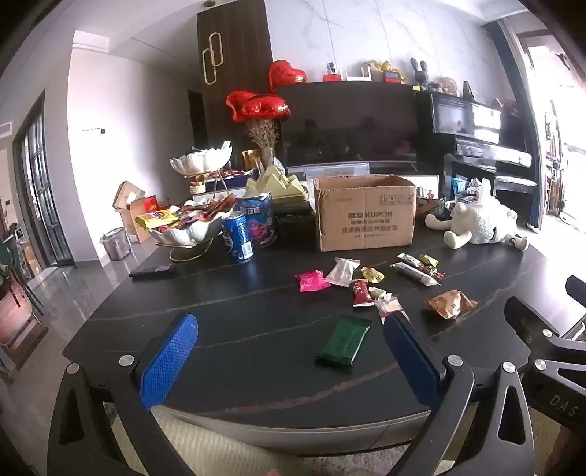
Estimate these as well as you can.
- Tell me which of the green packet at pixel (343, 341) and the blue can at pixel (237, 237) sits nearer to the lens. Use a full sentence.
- Comparing how far the green packet at pixel (343, 341) and the blue can at pixel (237, 237) are from the camera, the nearer is the green packet.
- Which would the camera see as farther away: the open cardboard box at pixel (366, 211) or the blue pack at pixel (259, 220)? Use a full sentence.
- Of the open cardboard box at pixel (366, 211) and the blue pack at pixel (259, 220), the more distant from the viewpoint is the blue pack.
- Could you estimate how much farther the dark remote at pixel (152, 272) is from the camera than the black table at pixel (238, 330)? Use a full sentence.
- The dark remote at pixel (152, 272) is more remote from the camera than the black table at pixel (238, 330) by 18.3 cm.
